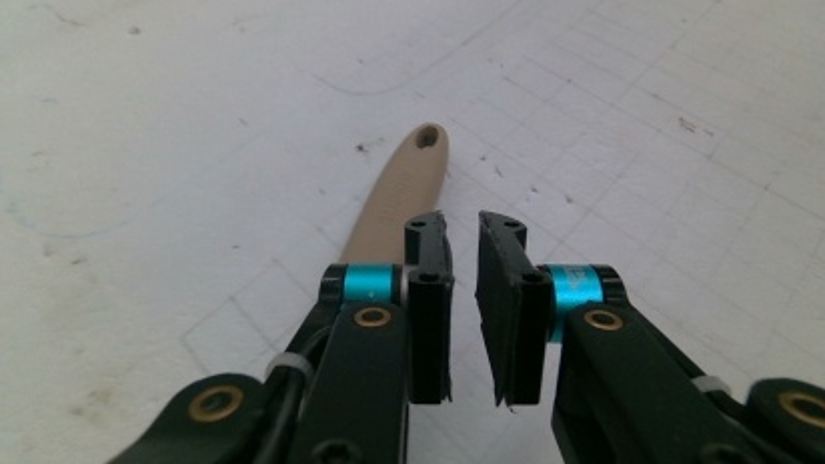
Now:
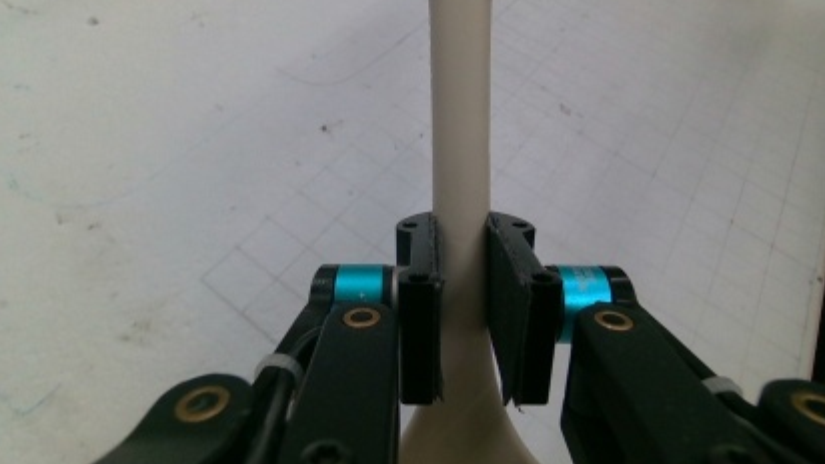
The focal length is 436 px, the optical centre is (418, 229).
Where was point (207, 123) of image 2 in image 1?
[226, 140]
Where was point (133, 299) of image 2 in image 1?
[99, 357]
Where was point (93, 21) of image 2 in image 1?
[135, 30]
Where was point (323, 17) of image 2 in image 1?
[378, 16]
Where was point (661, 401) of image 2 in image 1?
on the gripper
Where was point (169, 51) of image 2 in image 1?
[202, 59]
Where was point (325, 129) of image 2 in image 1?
[361, 148]
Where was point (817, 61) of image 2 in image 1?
out of view
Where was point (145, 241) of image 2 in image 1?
[129, 283]
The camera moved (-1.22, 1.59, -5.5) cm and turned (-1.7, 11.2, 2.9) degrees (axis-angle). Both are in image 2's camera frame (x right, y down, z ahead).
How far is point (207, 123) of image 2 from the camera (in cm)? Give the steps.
Same point in image 1: (226, 140)
Lens distortion: small
Corrected for the turn = (226, 140) rotated by (1.7, -11.2, -2.9) degrees = (106, 128)
Shift in x = 106 - 207 = -101 px
Pixels from centre = 106 - 418 = -312 px
Depth = (focal length * move right - pixels from centre * move ahead) / shift = (436 * (-1.22) - (-312) * (-5.5)) / (-101) = (-531.92 - 1716) / (-101) = -2247.92 / (-101) = 22.3 cm
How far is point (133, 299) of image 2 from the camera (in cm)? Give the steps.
Same point in image 1: (99, 357)
Lens distortion: small
Corrected for the turn = (99, 357) rotated by (1.7, -11.2, -2.9) degrees = (-43, 387)
Shift in x = -43 - 133 = -176 px
Pixels from centre = -43 - 418 = -461 px
Depth = (focal length * move right - pixels from centre * move ahead) / shift = (436 * (-1.22) - (-461) * (-5.5)) / (-176) = (-531.92 - 2535.5) / (-176) = -3067.42 / (-176) = 17.4 cm
